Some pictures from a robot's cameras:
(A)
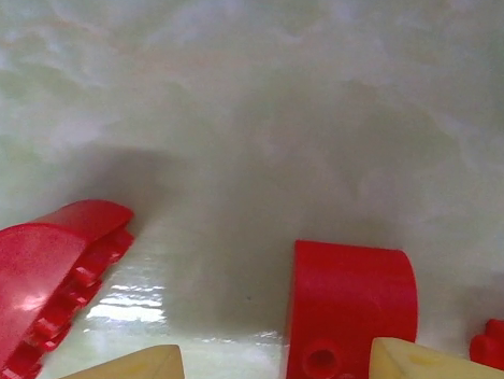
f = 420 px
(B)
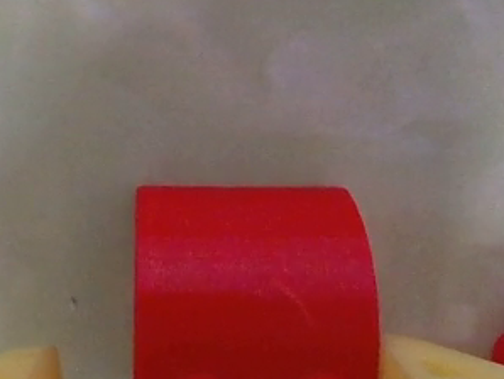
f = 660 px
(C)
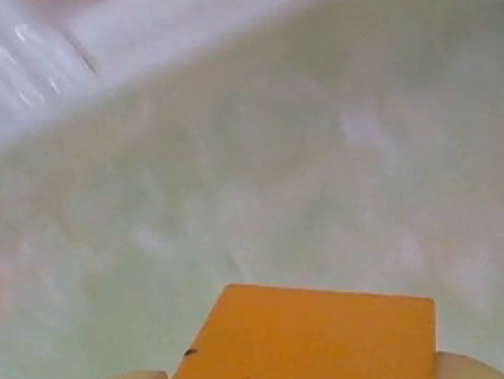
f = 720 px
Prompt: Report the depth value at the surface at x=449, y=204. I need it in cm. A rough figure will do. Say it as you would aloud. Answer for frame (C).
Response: Twenty-one centimetres

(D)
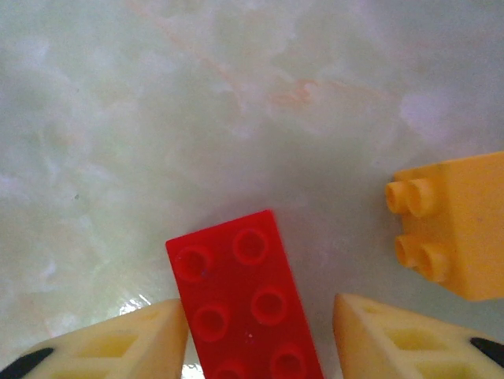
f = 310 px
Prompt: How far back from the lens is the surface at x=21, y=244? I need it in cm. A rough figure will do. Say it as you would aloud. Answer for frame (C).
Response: Twenty-six centimetres

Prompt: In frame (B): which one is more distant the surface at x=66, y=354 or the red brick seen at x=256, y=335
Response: The surface at x=66, y=354

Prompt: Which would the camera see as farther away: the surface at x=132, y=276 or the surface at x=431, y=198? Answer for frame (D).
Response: The surface at x=132, y=276

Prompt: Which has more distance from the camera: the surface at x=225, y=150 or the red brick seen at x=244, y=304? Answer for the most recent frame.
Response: The surface at x=225, y=150

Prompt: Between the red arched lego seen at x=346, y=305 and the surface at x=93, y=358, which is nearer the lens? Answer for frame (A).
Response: The red arched lego seen at x=346, y=305

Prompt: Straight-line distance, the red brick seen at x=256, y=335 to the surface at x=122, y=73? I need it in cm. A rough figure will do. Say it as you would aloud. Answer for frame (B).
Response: Four centimetres

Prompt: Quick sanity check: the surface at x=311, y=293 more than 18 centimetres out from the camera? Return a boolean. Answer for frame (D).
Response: False

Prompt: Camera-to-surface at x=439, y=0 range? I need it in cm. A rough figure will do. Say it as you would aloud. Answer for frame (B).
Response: Ten centimetres

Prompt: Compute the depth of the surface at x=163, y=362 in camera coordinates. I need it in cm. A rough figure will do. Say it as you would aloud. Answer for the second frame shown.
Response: Eight centimetres

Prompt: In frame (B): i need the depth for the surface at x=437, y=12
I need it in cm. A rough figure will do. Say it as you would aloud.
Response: Ten centimetres

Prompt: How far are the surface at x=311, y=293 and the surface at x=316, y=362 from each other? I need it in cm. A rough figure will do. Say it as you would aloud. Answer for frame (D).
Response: Two centimetres

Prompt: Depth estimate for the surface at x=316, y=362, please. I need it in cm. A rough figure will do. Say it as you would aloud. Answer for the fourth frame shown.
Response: Eight centimetres

